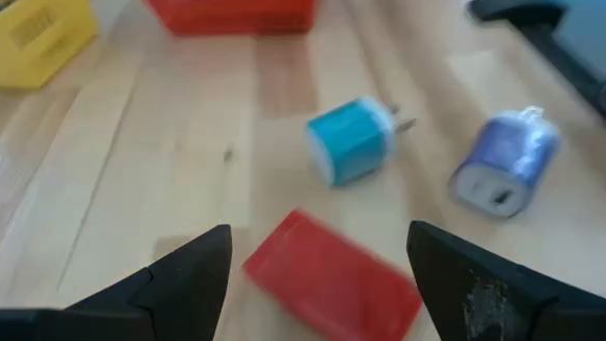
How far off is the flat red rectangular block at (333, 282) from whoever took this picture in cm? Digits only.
12.4

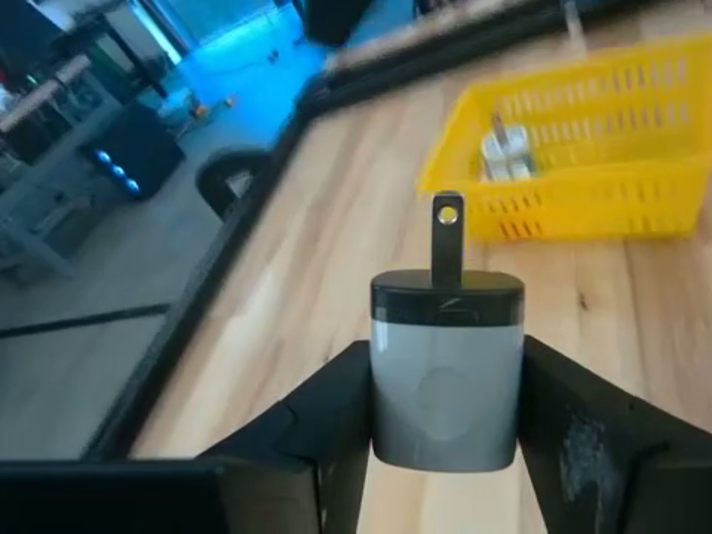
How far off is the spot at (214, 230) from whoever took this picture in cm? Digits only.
253.9

